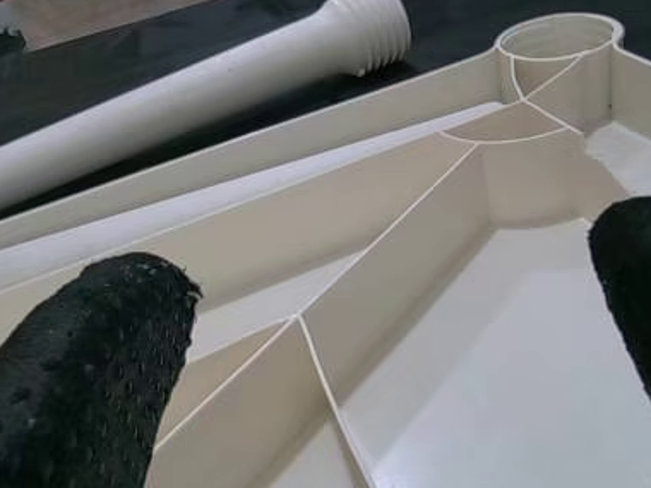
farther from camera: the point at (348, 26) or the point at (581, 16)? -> The point at (348, 26).
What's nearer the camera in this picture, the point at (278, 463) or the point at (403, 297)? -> The point at (278, 463).
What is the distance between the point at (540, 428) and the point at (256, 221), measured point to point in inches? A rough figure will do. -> 5 inches.
